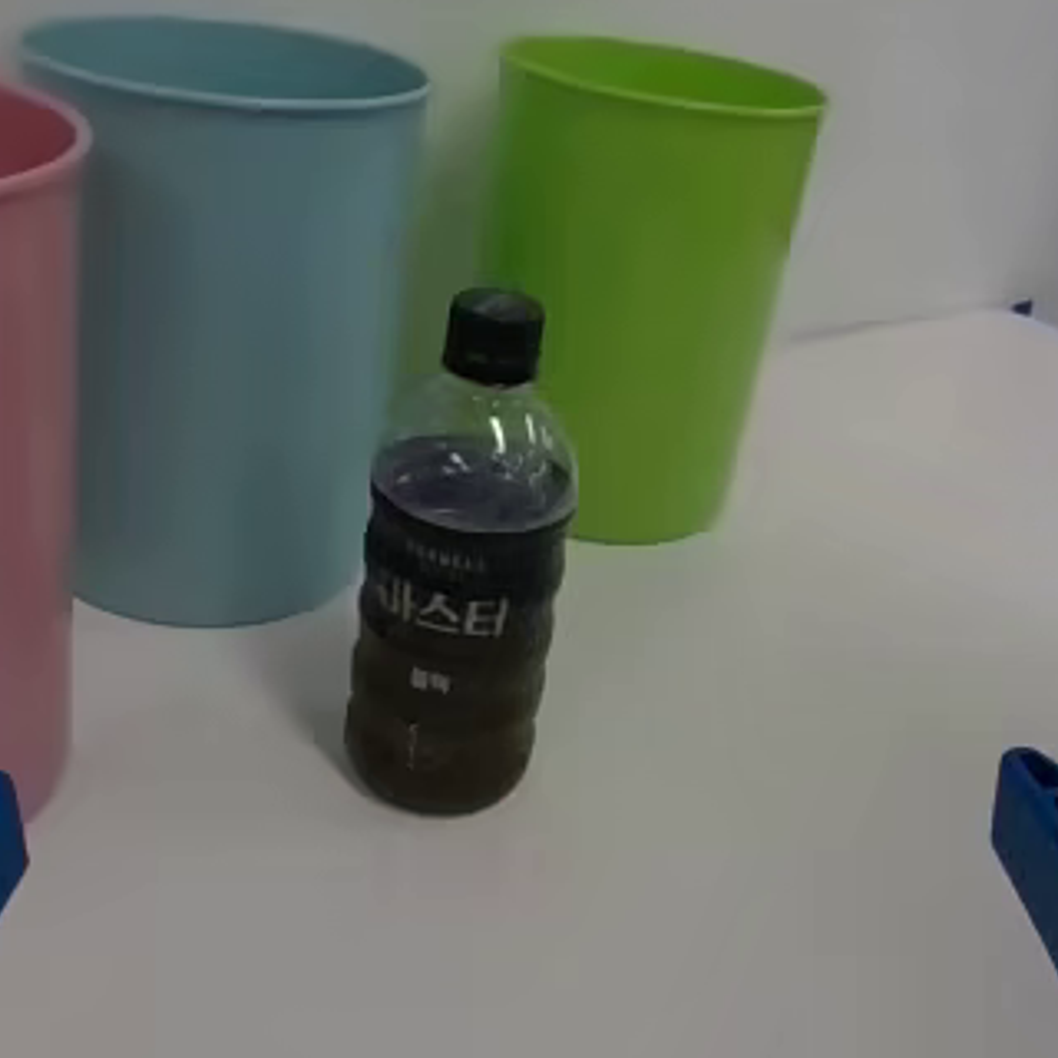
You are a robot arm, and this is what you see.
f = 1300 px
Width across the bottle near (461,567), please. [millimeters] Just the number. 67
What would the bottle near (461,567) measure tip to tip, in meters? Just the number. 0.184
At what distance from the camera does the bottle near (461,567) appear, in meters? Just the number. 0.412
